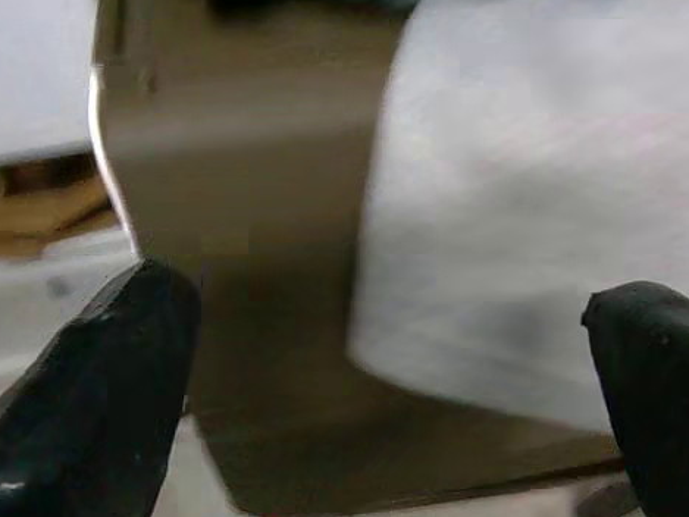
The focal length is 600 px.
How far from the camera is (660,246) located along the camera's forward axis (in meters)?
0.134

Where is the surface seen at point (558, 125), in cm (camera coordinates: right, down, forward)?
(4.7, -2.9, 13.1)

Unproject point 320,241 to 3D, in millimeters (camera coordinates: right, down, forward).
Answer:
(-6, -4, 153)

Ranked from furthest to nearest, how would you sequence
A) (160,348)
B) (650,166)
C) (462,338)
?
(462,338)
(650,166)
(160,348)

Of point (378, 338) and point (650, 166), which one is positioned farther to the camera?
point (378, 338)

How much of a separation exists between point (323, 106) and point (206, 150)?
31mm

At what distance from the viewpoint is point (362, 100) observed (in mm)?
137

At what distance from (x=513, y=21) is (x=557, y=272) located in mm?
59

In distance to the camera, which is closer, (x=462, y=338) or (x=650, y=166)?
(x=650, y=166)

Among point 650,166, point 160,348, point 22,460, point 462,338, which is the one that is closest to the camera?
point 22,460

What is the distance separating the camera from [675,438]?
0.250 feet

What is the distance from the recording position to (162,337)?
8.3 cm

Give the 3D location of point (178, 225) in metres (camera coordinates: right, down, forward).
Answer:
(-0.043, -0.008, 0.153)

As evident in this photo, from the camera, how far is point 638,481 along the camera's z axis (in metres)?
0.085

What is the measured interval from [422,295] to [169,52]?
8.9 cm

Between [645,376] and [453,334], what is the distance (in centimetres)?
7.1

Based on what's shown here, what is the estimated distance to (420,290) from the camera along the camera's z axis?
0.492ft

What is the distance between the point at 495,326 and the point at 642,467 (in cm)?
6.6

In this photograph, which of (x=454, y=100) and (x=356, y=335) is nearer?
(x=454, y=100)

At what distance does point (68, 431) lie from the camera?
0.196 feet

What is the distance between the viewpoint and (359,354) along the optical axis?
0.165 m

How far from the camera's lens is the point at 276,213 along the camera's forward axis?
0.495 ft

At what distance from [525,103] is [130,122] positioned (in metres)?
0.092
